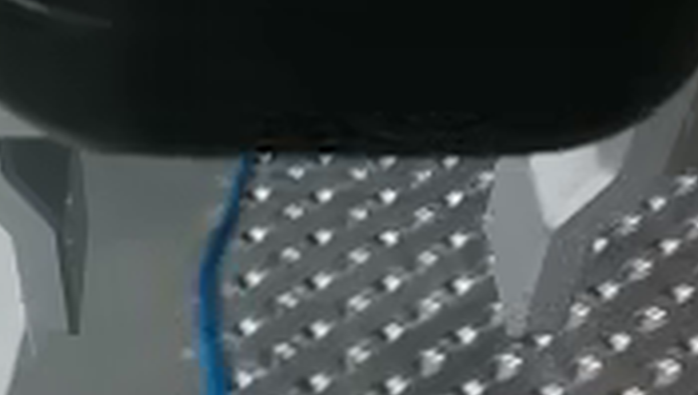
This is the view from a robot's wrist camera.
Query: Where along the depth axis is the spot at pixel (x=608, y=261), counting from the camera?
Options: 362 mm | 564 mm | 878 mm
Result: 362 mm
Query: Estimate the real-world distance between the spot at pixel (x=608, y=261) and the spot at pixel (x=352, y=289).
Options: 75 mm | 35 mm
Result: 75 mm
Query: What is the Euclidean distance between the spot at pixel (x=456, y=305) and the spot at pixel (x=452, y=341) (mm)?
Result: 12 mm
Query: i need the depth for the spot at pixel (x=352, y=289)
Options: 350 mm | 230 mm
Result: 350 mm
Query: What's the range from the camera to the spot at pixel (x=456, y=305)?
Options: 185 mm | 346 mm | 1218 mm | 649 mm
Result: 346 mm
